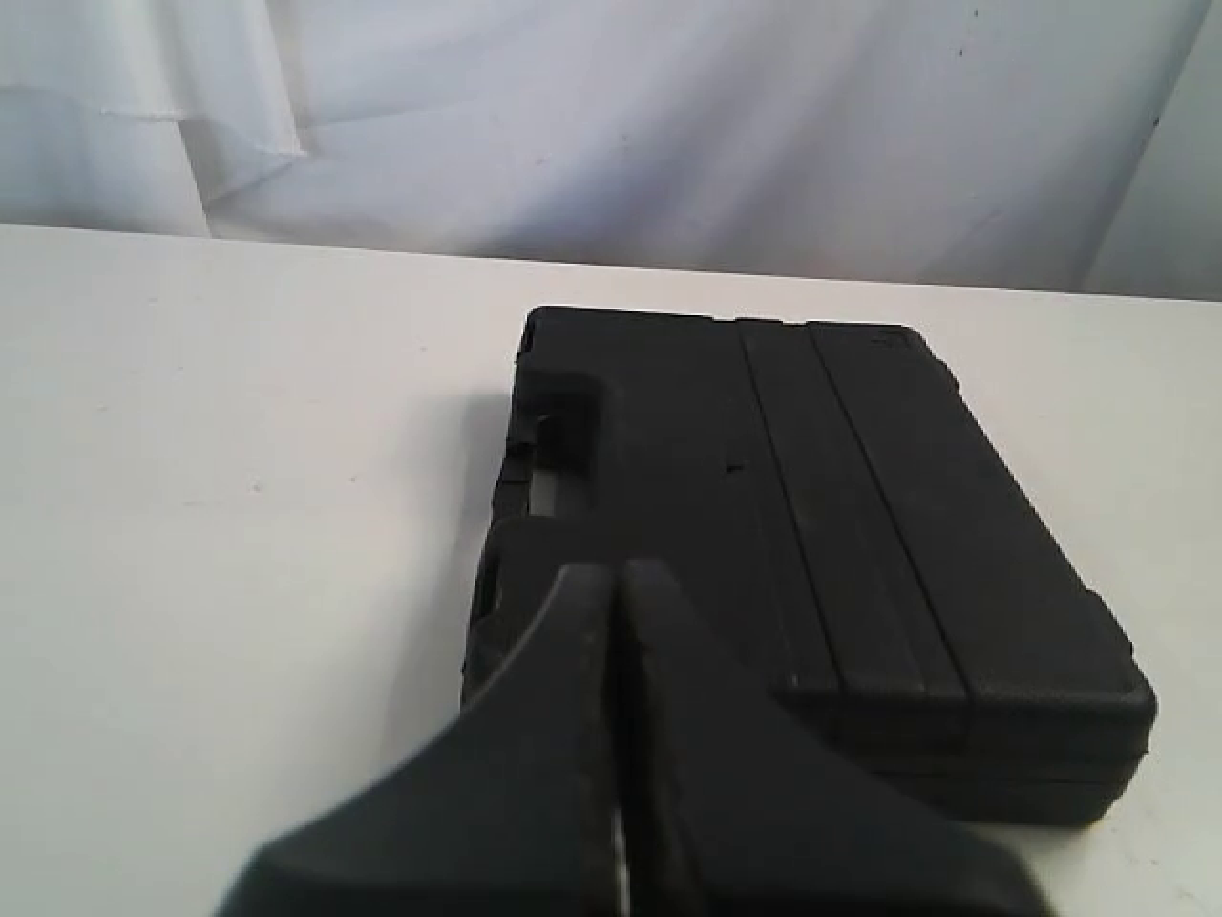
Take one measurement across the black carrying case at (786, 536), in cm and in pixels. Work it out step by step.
Real size ≈ 23.9 cm
Edge pixels: (502, 466), (1112, 617)
Size in the image = √((1112 - 502)² + (617 - 466)²) = 628 px
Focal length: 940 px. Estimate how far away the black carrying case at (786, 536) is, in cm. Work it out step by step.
Distance from the camera = focal length × real size / size in the image = 940 × 23.9 / 628 = 35.8 cm
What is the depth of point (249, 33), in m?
0.752
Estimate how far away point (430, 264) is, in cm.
67.7
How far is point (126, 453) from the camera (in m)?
0.461
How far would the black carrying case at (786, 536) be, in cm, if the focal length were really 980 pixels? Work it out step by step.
Distance from the camera = focal length × real size / size in the image = 980 × 23.9 / 628 = 37.3 cm
